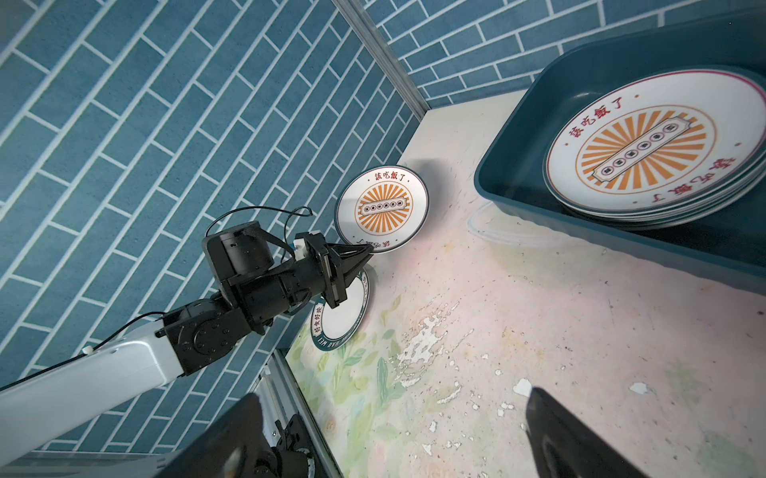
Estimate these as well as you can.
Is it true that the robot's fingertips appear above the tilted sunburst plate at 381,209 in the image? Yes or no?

no

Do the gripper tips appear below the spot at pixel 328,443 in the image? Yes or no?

no

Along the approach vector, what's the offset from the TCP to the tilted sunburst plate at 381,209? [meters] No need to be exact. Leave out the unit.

0.42

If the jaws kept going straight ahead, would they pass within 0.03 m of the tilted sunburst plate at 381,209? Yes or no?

no

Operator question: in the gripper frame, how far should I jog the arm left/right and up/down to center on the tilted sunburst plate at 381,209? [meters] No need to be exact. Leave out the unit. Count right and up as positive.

[-0.01, -0.08]

